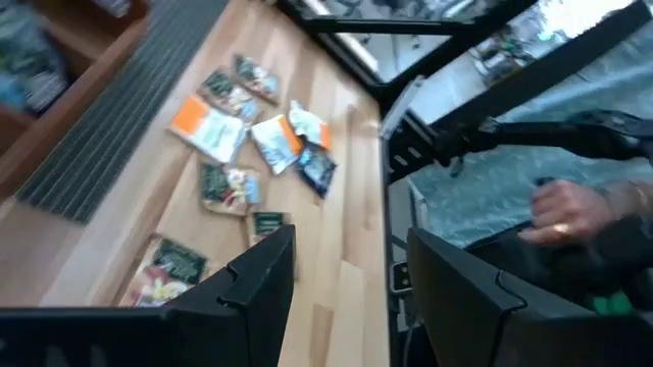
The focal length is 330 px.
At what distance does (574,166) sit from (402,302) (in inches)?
82.17

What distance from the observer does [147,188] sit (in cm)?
28.5

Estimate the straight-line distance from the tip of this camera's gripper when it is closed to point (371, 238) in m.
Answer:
0.397

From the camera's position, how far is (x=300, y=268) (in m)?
0.371

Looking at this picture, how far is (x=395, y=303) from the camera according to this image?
45.9cm

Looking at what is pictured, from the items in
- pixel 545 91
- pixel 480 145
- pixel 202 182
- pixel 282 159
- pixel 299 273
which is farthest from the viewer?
pixel 545 91

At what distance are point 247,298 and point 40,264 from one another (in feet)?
0.762

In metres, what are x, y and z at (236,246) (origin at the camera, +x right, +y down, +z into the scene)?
(-0.091, 0.059, 0.324)

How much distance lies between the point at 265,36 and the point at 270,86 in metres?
0.111

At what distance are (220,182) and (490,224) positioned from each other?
89.55 inches

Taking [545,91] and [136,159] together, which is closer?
[136,159]

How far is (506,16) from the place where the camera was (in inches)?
22.96

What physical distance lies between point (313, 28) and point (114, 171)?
1.575 ft

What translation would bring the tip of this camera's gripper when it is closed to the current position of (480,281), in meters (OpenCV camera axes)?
(0.022, 0.001, -0.039)

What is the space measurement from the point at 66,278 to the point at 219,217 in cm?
12.9

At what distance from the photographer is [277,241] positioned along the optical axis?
0.298 feet

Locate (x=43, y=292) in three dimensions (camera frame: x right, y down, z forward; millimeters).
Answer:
(-182, 67, 208)

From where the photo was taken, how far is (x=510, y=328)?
5.8cm

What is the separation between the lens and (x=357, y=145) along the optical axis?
0.591 m

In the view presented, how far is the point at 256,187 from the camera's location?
0.371 metres

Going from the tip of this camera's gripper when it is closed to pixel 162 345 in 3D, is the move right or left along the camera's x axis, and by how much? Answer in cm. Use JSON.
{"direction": "left", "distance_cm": 2.8}

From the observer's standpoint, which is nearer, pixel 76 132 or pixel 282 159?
pixel 76 132

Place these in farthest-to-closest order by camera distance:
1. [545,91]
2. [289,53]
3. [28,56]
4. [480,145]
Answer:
[545,91], [480,145], [289,53], [28,56]

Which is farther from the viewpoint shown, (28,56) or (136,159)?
(136,159)

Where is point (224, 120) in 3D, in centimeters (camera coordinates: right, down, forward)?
(-11.9, -7.5, 37.8)

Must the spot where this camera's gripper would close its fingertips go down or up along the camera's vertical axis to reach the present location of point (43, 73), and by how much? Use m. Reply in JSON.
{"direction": "up", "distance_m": 0.098}

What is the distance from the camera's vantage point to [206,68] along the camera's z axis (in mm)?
400
